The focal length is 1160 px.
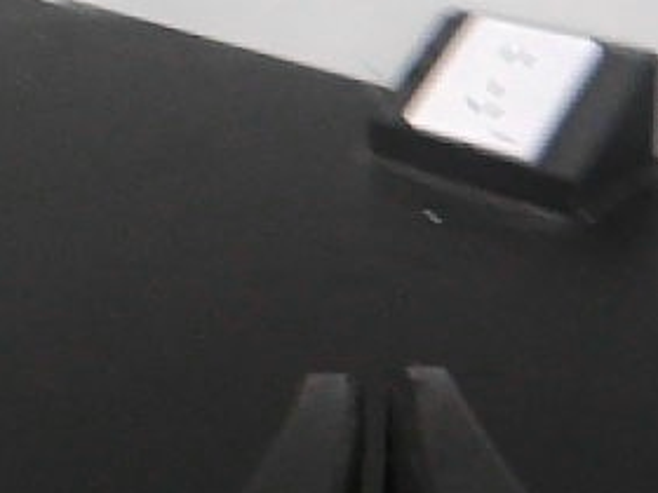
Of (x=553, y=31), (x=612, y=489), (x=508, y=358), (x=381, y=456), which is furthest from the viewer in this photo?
(x=553, y=31)

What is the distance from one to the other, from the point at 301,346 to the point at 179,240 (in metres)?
0.124

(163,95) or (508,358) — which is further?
(163,95)

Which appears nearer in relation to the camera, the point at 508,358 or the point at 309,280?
the point at 508,358

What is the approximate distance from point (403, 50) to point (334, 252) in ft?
0.718

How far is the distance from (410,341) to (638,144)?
0.201 metres

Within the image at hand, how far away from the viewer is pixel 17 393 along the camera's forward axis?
0.522m

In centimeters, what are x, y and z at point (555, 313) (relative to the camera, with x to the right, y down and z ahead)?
(10.6, 3.2, 53.9)

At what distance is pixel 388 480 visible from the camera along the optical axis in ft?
0.356

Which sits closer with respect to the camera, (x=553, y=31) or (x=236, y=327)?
(x=236, y=327)

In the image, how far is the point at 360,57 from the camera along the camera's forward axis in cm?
79.9

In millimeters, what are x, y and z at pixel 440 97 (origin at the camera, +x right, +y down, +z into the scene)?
(65, -87, 667)

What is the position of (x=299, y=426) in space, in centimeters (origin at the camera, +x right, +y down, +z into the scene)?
(-0.3, 1.7, 10.9)

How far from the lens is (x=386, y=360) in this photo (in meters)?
0.520

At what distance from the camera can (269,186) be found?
2.204 ft

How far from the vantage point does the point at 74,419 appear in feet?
1.649

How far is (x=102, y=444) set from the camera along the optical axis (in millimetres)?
486

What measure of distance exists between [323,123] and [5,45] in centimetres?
30.9

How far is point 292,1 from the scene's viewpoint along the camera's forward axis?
82.2cm

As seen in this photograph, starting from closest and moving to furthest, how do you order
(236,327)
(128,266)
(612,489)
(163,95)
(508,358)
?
1. (612,489)
2. (508,358)
3. (236,327)
4. (128,266)
5. (163,95)

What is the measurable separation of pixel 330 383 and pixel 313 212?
20.55 inches

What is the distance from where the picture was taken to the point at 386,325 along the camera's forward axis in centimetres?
54.2

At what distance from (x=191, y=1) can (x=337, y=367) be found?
1.539 ft
